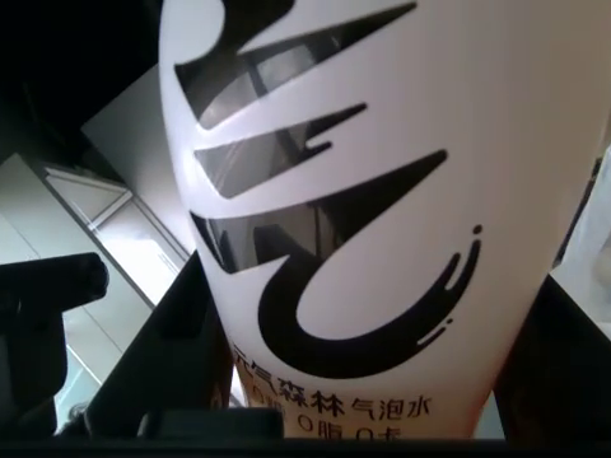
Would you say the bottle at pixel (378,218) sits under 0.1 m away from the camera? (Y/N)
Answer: Y
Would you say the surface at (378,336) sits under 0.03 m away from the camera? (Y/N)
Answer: N
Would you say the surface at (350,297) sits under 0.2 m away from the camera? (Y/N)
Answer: Y
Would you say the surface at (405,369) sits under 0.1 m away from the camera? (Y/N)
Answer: Y
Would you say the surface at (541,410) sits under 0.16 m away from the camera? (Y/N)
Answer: Y
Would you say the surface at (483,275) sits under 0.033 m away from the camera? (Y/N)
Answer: N
